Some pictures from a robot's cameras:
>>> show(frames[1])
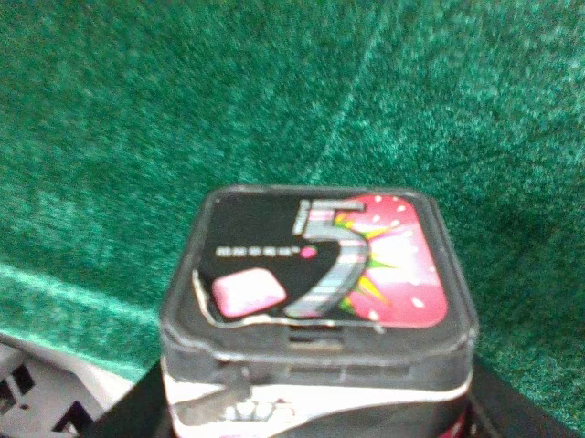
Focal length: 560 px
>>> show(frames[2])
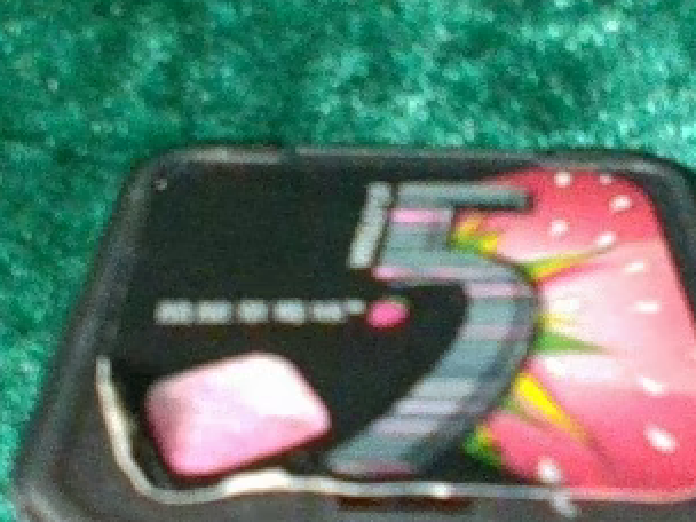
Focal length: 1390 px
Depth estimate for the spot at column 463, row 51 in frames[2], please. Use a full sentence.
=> Relative to the camera, the spot at column 463, row 51 in frames[2] sits at a depth of 0.098m.
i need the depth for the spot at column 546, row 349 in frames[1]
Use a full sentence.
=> Looking through the camera, the spot at column 546, row 349 in frames[1] is about 0.274m away.
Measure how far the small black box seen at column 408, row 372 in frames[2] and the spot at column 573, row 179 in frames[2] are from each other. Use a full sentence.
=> The distance of the small black box seen at column 408, row 372 in frames[2] from the spot at column 573, row 179 in frames[2] is about 0.023m.
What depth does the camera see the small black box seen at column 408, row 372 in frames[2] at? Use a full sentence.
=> The z-distance from the camera to the small black box seen at column 408, row 372 in frames[2] is 0.079m.
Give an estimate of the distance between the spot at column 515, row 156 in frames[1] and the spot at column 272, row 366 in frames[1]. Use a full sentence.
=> The segment joining the spot at column 515, row 156 in frames[1] and the spot at column 272, row 366 in frames[1] has a length of 0.194m.
